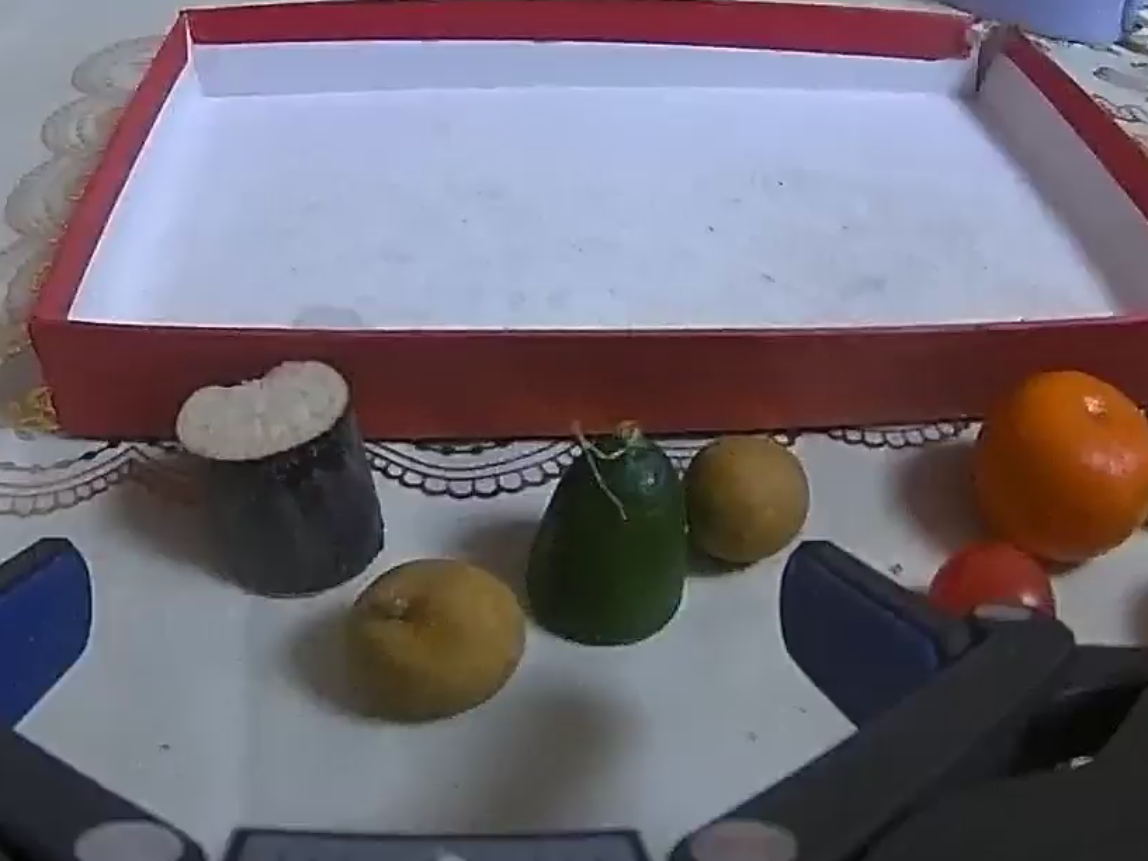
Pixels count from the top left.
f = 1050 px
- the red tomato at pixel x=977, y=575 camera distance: 17.0 centimetres
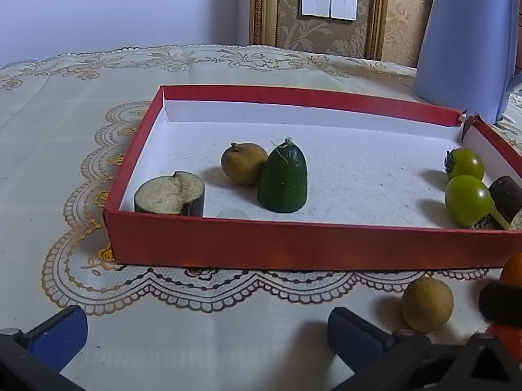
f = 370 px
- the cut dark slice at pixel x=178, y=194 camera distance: 16.9 centimetres
